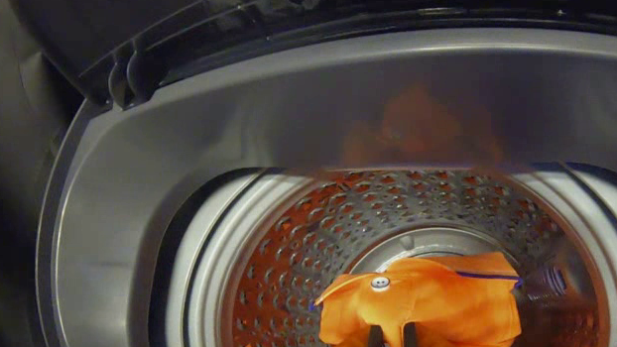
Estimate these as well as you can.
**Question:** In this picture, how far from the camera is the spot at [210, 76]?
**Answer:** 11.3 cm

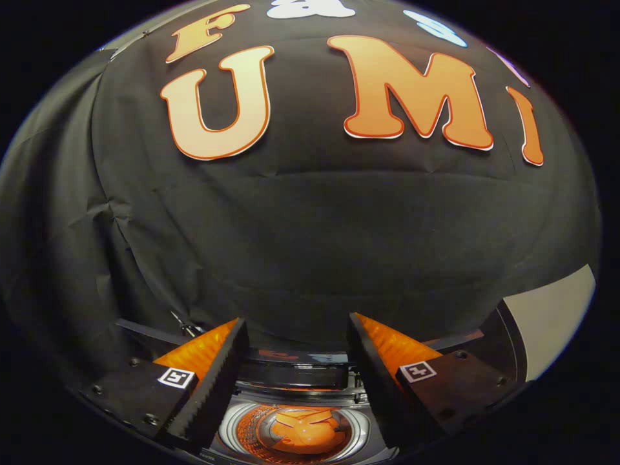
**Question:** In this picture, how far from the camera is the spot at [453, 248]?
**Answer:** 48.2 cm

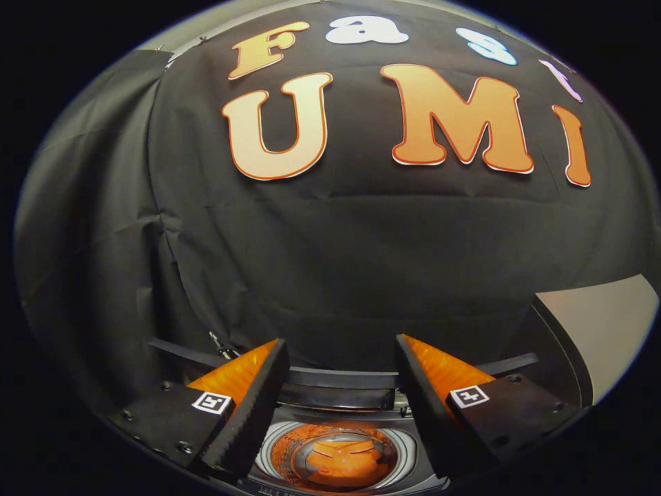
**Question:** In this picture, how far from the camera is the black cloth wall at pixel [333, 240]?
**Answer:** 58.8 cm

